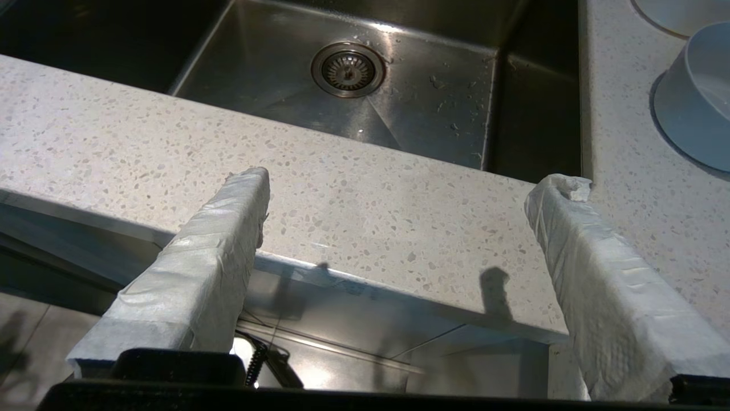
How far apart, point to point, are the grey-white bowl at (692, 108) and the spot at (43, 103) (cm)? A rough figure will do. Leave out the unit.
46
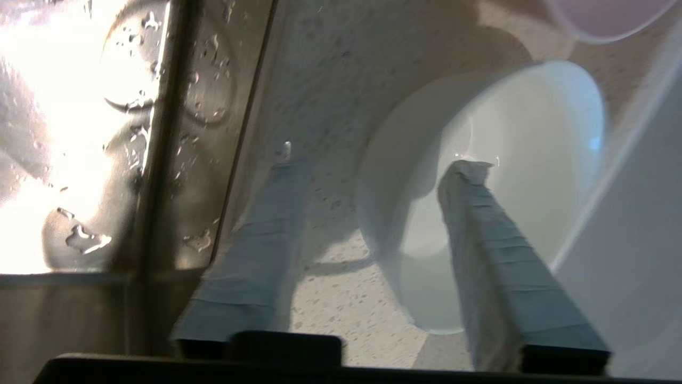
How far apart, point to point, are the spot at (0, 155) and the spot at (0, 193) (cm)? A rough figure will do. Leave out the unit.
3
